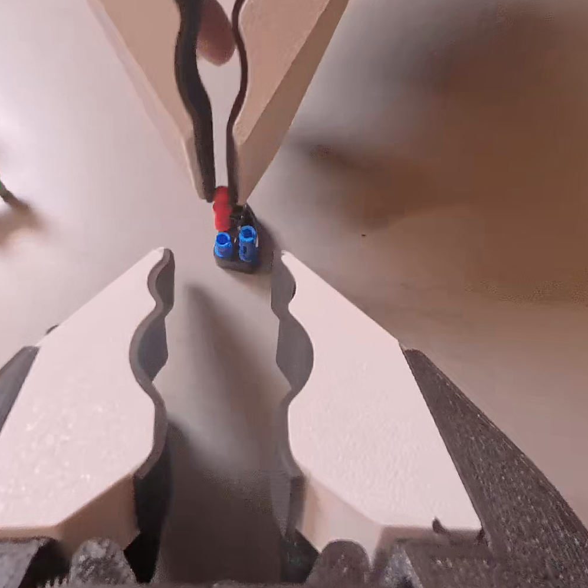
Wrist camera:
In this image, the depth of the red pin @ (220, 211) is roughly 14 cm.
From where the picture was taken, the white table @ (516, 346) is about 16 cm away.
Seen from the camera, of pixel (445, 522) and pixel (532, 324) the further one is pixel (532, 324).
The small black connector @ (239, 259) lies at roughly 15 cm from the camera.
